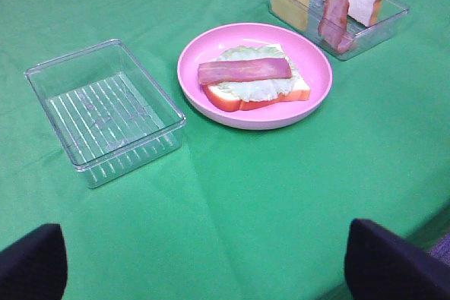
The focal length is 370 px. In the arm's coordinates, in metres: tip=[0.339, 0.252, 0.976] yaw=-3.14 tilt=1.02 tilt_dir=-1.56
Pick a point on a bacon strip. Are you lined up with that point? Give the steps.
Bacon strip: pixel (214, 72)
Going straight down, the gripper lands: below the image
Error right in the image ≈ 0.017 m
Error up in the image ≈ 0.343 m
Image right, in the arm's axes = (cos(yaw), sin(yaw)) = (cos(-3.14), sin(-3.14)) = (-1.000, -0.002)
Image up, in the arm's axes = (-sin(yaw), cos(yaw)) = (0.002, -1.000)
Move = error right × image right + error up × image up = 0.017 × (-1.000, -0.002) + 0.343 × (0.002, -1.000) = (-0.016, -0.343) m
New position = tip + move = (0.339, 0.252) + (-0.016, -0.343) = (0.323, -0.091) m
Length of the move = √((-0.016)² + (-0.343)²) = 0.343 m
Lined up (within 0.02 m)? 0.343 ≥ 0.02, so no
